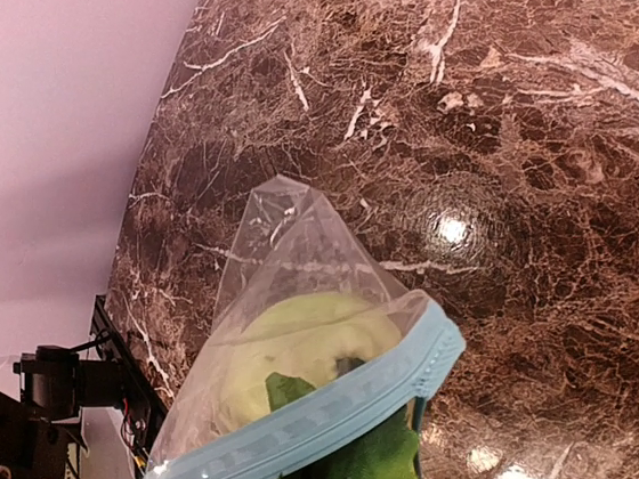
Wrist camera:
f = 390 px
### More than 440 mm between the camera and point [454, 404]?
no

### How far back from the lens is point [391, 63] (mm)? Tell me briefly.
I'd estimate 245 mm.

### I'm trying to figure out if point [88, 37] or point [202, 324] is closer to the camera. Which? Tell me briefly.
Point [202, 324].

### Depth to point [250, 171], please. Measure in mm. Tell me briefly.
Estimated at 333 mm.

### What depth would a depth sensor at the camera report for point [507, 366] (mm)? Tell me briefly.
About 165 mm from the camera.

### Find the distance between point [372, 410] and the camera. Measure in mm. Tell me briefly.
About 85 mm from the camera.

